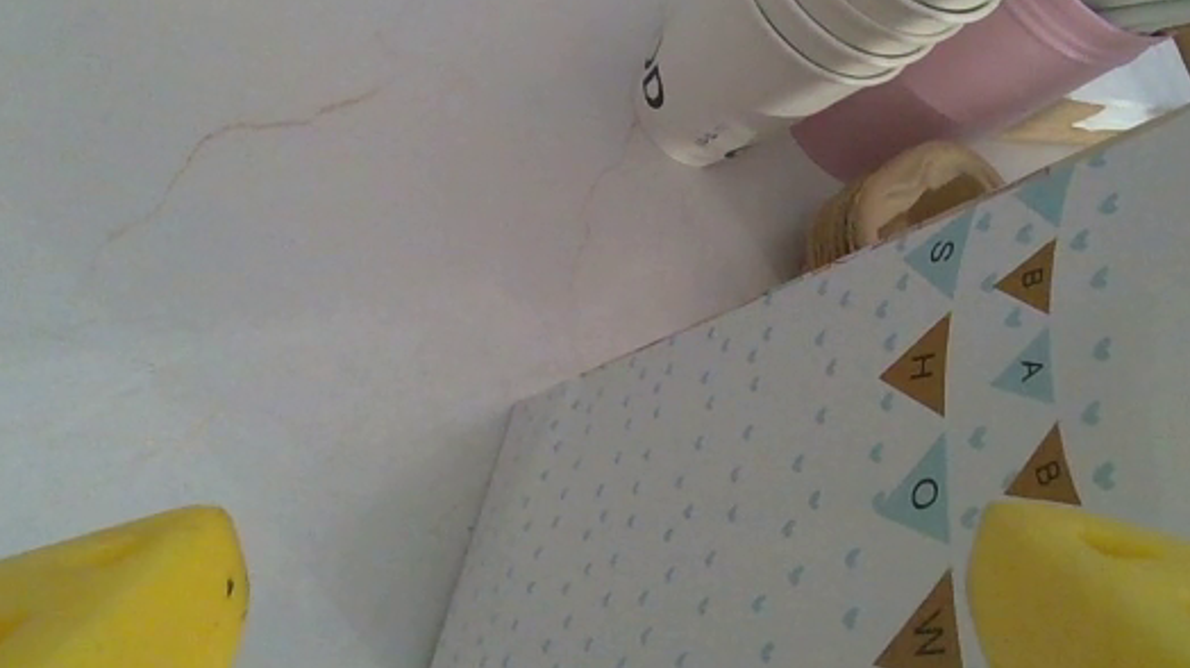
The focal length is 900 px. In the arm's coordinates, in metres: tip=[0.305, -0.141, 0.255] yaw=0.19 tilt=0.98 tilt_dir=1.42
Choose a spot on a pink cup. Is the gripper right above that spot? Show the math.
Pink cup: at (1041, 46)
Spot straight below the gripper: (285, 614)
Gap right in the picture ~ 0.250 m
Gap up in the picture ~ 0.208 m
Picture right, in the arm's axes = (cos(yaw), sin(yaw)) = (cos(0.19), sin(0.19)) = (0.982, 0.189)
Picture up, in the arm's axes = (-sin(yaw), cos(yaw)) = (-0.189, 0.982)
Move = gap right * picture right + gap up * picture up = 0.250 * (0.982, 0.189) + 0.208 * (-0.189, 0.982) = (0.206, 0.252) m
Goal = tip + move = (0.305, -0.141) + (0.206, 0.252) = (0.511, 0.111) m
Distance to move = sqrt(0.206**2 + 0.252**2) = 0.325 m
Lined up (within 0.02 m)? 0.325 >= 0.02, so no
